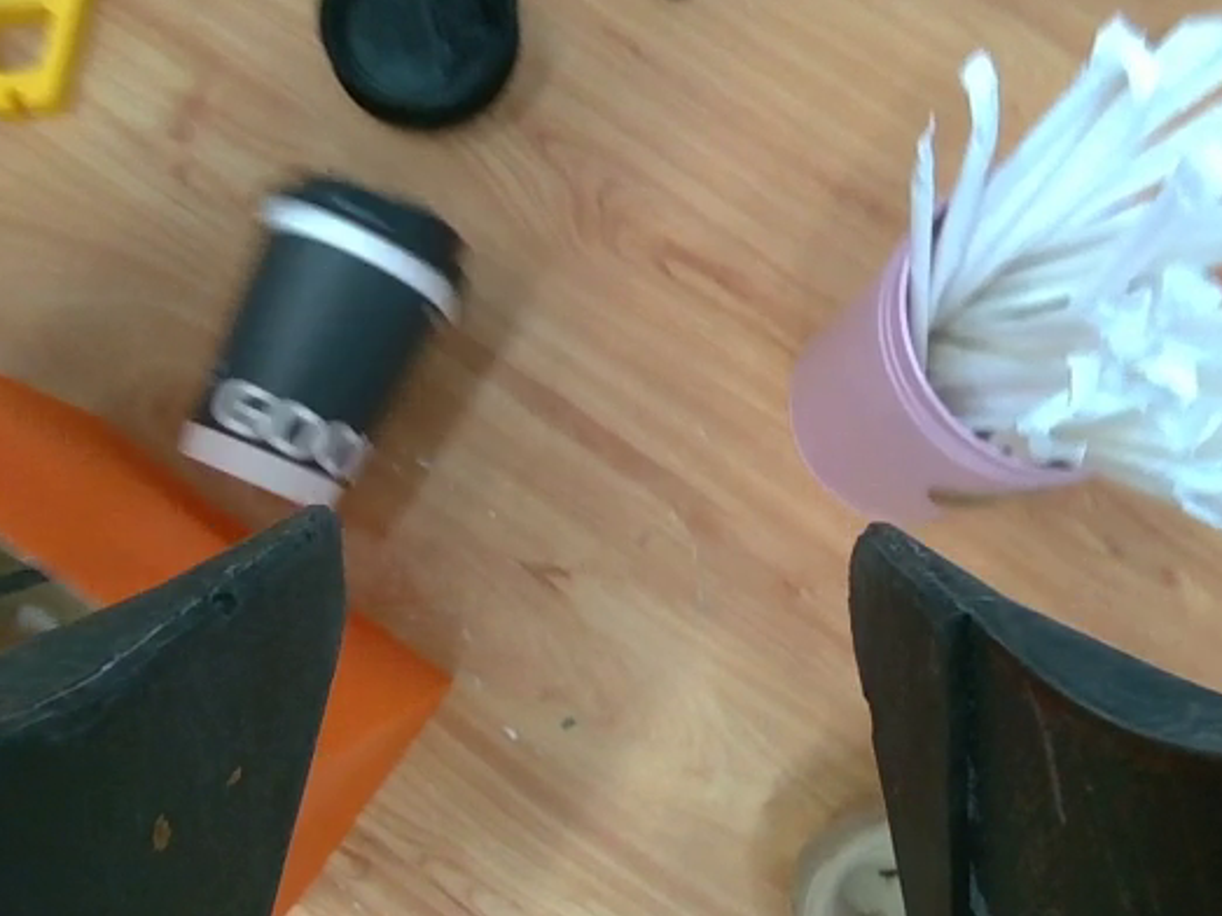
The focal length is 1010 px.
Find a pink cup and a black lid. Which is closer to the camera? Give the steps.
Pink cup: pixel (889, 449), depth ≈ 37.5 cm
Black lid: pixel (421, 17), depth ≈ 47.1 cm
Depths: 37.5 < 47.1
Closer: pink cup
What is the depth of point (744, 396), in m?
0.48
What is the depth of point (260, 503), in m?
0.45
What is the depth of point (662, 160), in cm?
50.0
